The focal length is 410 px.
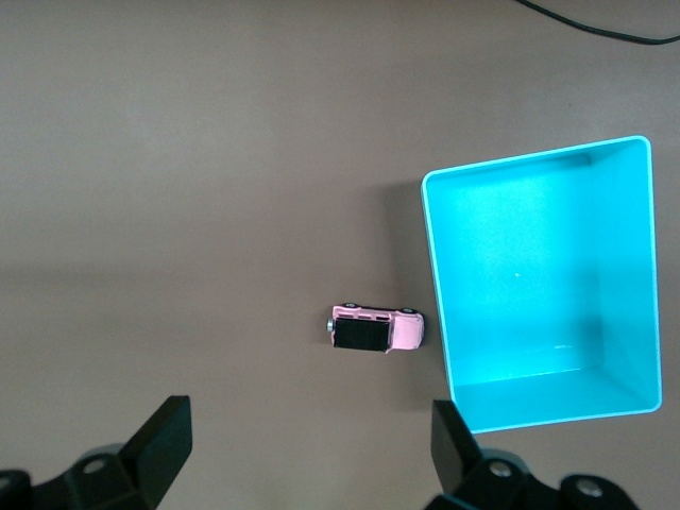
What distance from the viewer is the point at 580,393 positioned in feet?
1.710

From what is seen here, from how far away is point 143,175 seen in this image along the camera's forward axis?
538 mm

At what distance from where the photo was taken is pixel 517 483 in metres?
0.099

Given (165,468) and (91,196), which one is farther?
(91,196)

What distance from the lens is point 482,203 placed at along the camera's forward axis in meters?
0.529

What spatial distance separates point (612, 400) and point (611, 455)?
14.5 centimetres

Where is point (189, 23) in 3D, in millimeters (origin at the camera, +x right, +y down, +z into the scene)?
(-190, -289, 506)

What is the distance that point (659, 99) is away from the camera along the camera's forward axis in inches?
19.78

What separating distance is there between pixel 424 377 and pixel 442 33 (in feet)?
1.474

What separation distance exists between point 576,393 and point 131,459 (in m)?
0.557

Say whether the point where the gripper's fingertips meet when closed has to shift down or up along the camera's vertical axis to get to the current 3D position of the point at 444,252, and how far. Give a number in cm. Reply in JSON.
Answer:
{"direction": "up", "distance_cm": 6.5}

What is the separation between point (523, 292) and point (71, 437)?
68.8 centimetres

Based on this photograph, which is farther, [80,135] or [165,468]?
[80,135]

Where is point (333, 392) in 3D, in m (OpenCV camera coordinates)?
(-0.013, 0.192, 0.581)

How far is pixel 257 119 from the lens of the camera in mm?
521

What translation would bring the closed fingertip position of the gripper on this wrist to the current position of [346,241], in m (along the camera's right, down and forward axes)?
(0.016, -0.079, 0.380)

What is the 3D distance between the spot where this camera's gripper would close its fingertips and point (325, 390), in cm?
43.6

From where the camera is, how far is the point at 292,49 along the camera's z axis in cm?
50.7

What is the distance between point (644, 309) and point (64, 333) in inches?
29.77

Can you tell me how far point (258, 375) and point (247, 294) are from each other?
0.389 ft

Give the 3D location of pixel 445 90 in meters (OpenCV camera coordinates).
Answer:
(0.129, -0.207, 0.511)

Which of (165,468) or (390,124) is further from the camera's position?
(390,124)

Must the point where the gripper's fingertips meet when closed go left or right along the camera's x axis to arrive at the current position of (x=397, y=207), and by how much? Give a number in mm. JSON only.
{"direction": "right", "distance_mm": 83}

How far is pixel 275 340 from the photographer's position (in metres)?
0.570

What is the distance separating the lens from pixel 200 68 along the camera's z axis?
1.687 feet
